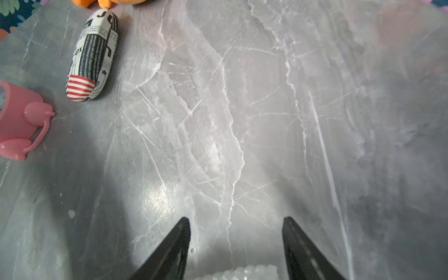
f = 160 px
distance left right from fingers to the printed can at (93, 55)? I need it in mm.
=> left by 217 mm
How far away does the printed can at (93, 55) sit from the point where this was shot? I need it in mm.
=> around 245 mm
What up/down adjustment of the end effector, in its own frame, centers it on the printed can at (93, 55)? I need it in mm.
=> up by 84 mm
